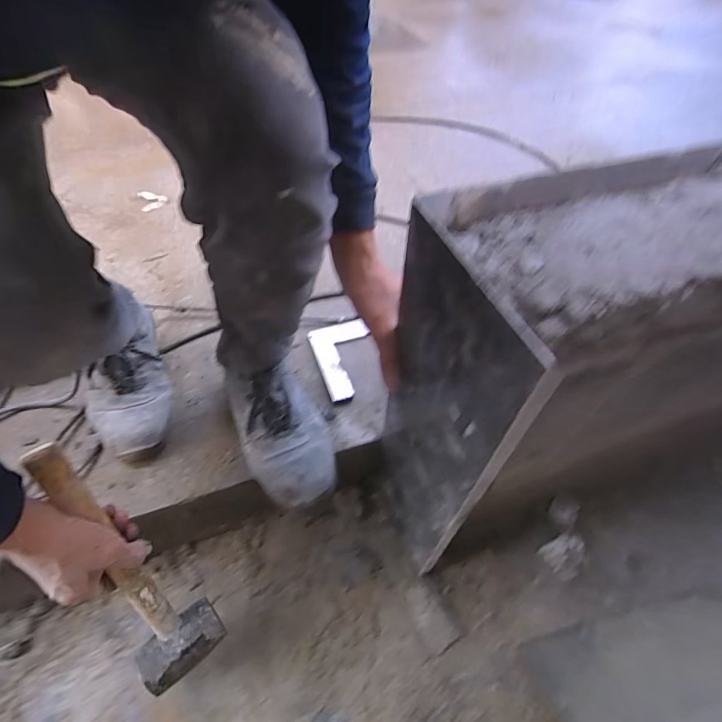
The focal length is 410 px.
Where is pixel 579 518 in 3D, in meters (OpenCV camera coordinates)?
(0.380, 0.274, 0.713)

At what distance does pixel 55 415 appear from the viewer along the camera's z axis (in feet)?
2.149

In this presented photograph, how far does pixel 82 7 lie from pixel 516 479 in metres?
0.788

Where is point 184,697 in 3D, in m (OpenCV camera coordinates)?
(-0.238, 0.453, 0.552)

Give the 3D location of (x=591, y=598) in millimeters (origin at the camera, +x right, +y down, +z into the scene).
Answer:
(368, 379, 653)

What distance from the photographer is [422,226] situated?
1.001 feet

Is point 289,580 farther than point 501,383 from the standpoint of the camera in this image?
Yes

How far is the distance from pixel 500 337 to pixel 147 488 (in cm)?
55.1

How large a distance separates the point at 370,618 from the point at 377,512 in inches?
6.16

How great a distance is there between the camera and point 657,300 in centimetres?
28.4

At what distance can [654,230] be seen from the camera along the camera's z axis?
31.7cm

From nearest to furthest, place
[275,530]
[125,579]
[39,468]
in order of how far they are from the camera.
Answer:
[39,468]
[125,579]
[275,530]

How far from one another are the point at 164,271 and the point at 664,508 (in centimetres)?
112.2

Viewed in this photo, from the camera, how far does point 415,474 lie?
499 mm

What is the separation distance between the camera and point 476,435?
0.319 meters

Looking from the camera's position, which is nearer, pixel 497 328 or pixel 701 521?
pixel 497 328

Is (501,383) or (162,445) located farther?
(162,445)

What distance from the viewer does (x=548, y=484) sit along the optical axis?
0.722m

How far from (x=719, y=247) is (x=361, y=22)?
341mm

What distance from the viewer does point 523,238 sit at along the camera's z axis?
322 millimetres

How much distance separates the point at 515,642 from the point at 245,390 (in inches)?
20.80

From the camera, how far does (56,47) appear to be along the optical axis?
268 mm

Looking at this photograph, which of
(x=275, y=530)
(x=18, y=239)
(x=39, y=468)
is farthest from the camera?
(x=275, y=530)
